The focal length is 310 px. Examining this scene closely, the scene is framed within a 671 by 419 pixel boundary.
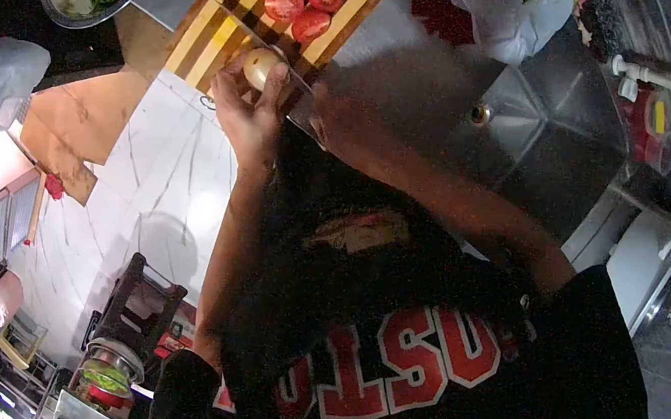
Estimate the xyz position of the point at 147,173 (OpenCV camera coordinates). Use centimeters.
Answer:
(-83.6, -14.7, 119.5)

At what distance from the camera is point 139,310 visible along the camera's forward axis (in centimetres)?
132.1

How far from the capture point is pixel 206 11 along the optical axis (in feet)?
1.044

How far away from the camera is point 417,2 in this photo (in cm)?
35.9

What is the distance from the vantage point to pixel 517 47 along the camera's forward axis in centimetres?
32.7

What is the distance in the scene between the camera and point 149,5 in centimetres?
30.4

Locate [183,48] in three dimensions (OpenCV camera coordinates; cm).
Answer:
(-20.3, -21.2, 33.6)

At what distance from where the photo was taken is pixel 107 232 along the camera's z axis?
50.41 inches

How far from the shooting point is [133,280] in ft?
4.217

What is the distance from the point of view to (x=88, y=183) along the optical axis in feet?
3.768

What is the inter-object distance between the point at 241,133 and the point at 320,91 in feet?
0.345

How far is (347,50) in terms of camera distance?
0.376 metres

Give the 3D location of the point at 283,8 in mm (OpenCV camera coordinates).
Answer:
(-61, -244, 316)
